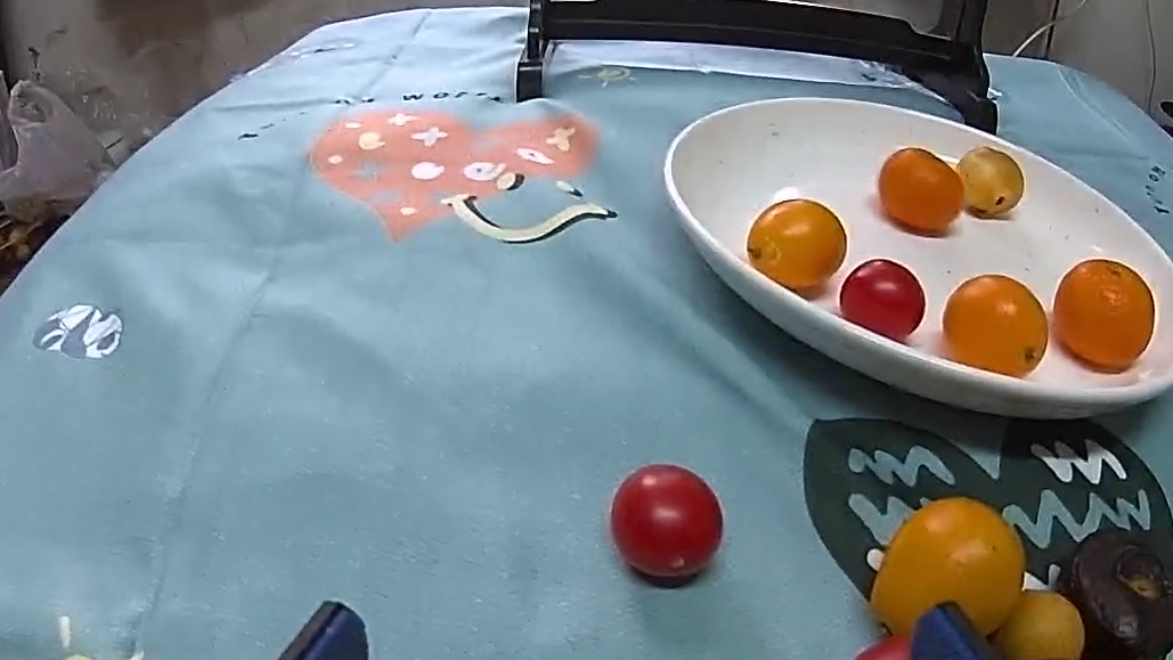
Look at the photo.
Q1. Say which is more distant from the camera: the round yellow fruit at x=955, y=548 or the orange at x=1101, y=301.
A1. orange

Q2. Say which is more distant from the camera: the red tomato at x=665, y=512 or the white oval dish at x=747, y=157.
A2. white oval dish

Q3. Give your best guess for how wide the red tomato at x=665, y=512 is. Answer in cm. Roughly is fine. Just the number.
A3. 3

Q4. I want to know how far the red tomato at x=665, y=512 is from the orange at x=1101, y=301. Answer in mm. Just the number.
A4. 197

